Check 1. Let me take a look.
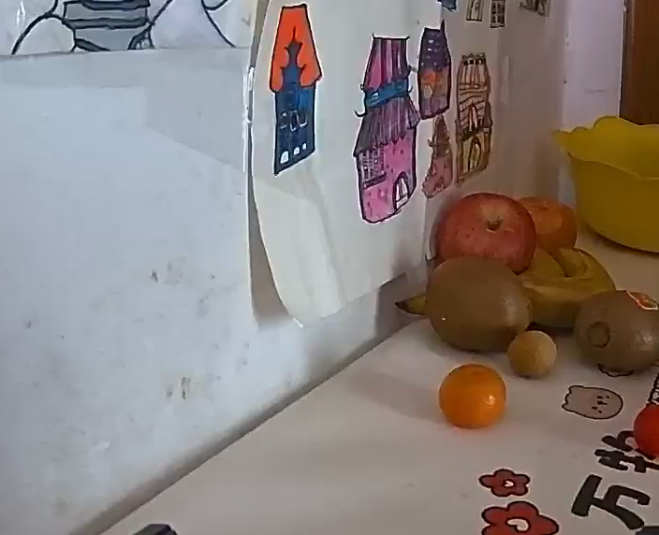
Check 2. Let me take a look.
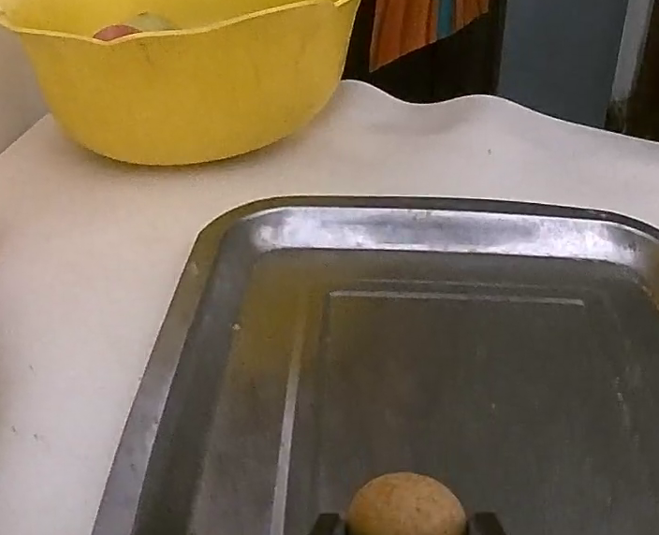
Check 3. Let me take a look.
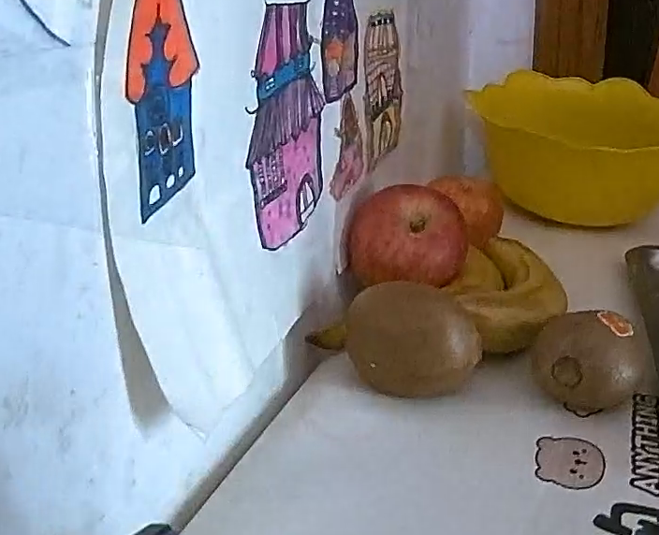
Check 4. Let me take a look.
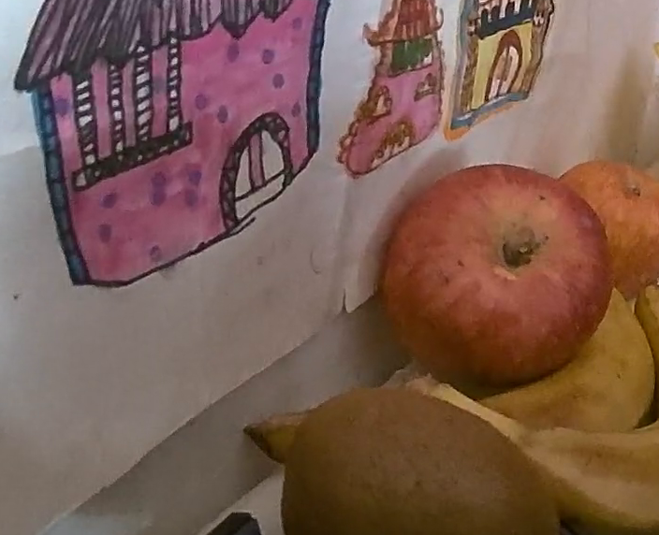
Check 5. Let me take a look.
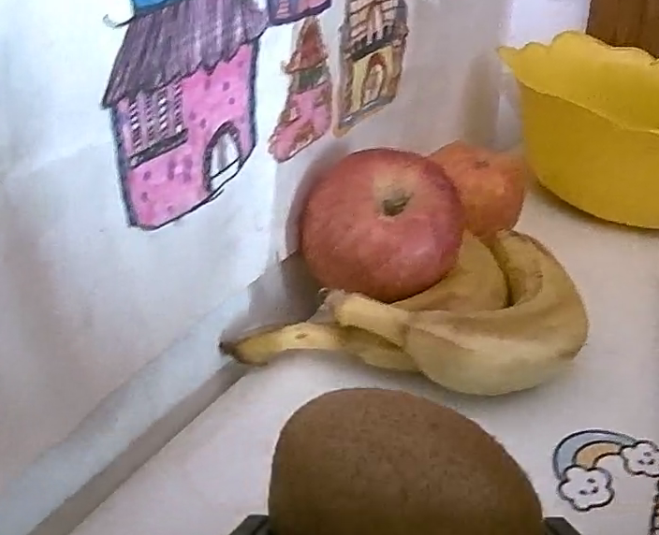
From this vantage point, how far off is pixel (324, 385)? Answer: 269 millimeters
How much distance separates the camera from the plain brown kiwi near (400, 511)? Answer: 121 millimeters
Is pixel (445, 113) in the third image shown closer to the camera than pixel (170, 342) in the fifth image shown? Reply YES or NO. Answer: NO
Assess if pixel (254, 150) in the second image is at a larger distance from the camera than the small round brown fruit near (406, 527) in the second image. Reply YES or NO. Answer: YES
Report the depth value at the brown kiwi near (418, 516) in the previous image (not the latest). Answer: 119 millimeters
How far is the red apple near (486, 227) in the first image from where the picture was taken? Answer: 476 millimeters
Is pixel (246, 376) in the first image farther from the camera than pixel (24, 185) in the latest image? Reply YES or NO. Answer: YES
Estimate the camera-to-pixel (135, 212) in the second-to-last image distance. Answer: 128 millimeters
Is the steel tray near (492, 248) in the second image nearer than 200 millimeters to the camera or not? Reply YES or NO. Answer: NO
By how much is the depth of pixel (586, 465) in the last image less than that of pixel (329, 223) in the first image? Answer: 129 millimeters
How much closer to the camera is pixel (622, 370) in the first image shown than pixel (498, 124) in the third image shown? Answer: 182 millimeters
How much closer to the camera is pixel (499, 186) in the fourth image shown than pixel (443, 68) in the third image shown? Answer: 396 millimeters
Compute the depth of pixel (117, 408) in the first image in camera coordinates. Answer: 259 millimeters
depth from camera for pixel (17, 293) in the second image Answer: 260 millimeters
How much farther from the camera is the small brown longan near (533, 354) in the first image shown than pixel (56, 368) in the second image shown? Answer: 149 millimeters
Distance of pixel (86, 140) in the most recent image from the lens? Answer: 178 millimeters
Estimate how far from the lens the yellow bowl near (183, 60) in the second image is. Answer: 285 millimeters
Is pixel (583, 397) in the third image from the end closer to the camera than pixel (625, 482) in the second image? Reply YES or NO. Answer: NO
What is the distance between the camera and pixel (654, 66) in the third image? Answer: 983 millimeters
